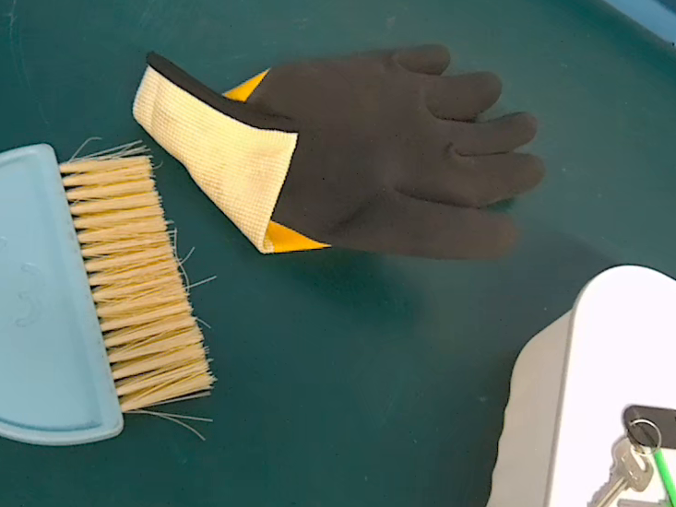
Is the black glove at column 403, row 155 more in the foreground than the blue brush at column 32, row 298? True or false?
False.

